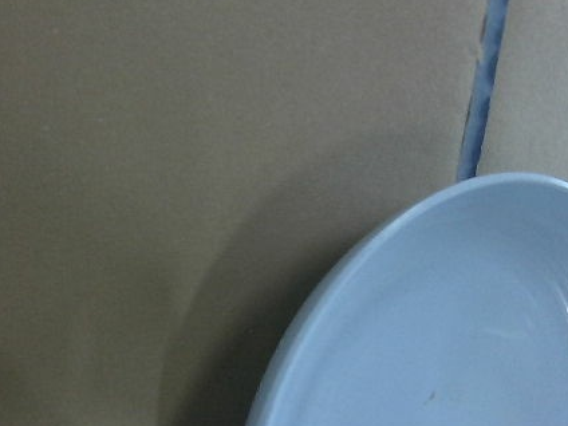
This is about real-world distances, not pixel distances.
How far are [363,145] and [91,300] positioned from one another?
97 millimetres

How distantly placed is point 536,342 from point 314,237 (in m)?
0.112

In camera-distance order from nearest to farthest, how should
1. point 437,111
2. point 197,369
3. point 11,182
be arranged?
point 11,182
point 197,369
point 437,111

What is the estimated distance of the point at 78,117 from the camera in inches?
6.00

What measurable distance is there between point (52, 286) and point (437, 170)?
0.133 meters

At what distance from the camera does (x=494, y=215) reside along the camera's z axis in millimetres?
212

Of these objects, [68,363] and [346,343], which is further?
[346,343]

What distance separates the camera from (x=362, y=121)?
0.201m

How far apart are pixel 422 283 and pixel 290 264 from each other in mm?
50

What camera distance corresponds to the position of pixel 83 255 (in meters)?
0.154

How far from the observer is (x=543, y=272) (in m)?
0.240

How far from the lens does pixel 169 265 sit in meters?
0.167

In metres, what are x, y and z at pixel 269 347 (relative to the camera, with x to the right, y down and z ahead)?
(-0.004, 0.040, 0.185)

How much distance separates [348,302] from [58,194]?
0.293 feet

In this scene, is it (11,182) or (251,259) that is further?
(251,259)

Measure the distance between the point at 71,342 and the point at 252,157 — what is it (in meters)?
0.071

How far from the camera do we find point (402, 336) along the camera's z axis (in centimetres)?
20.8

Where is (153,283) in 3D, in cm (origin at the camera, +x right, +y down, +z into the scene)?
(-3.5, 1.9, 16.4)

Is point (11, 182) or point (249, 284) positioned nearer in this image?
point (11, 182)

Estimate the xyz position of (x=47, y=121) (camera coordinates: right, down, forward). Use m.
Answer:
(-0.057, -0.022, 0.148)

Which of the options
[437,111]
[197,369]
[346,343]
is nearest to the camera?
[197,369]

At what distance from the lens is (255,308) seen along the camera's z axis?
0.181m

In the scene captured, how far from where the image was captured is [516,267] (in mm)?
234
